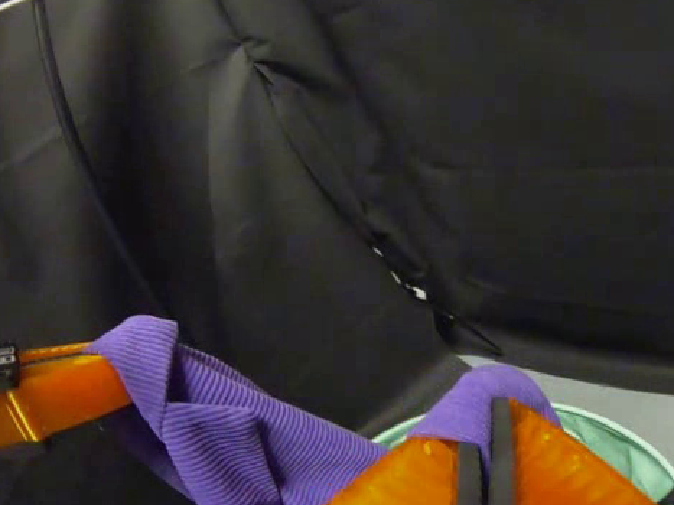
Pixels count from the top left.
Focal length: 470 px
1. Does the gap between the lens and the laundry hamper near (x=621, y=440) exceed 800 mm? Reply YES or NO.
NO
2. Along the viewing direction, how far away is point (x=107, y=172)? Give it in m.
roughly 0.84 m
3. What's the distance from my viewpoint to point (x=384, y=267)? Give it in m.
roughly 1.12 m
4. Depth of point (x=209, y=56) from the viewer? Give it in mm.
roughly 906 mm
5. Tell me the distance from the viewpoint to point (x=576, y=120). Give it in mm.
roughly 626 mm
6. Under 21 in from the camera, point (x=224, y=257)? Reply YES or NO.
NO
